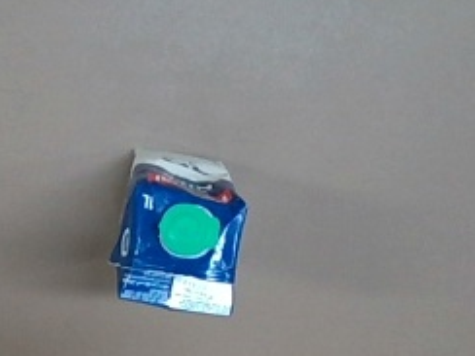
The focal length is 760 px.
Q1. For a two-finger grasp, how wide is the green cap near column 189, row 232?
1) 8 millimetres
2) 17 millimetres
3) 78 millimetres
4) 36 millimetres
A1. 4)

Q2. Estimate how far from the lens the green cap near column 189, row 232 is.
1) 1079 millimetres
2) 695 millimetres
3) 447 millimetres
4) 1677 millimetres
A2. 3)

